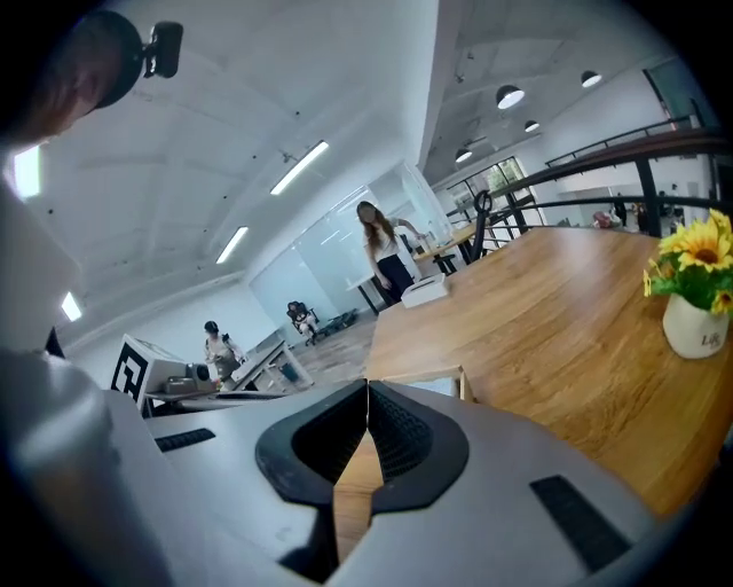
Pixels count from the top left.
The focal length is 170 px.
I need to know if the surface at 291,198 is closer than 2m to the camera. Format: JSON -> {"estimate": false}
The container at 463,385 and the surface at 497,162: which one is nearer to the camera? Format: JSON -> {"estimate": "container at 463,385"}
What is the distance between the camera and the surface at 408,213? Give it in meters. Format: JSON -> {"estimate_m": 3.64}
For this image, is the camera closer to the surface at 253,224 or not, when compared with the surface at 394,368? Format: JSON -> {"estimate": false}
If I'm looking through this camera, how far away is the surface at 501,266? Give it in meters. Format: JSON -> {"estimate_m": 0.59}
What's the straight distance from the surface at 497,162 over to the container at 463,385? Give it in meters. Format: JSON -> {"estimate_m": 7.33}
Depth reading at the surface at 409,378? Give it in meters. Format: JSON -> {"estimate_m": 0.30}
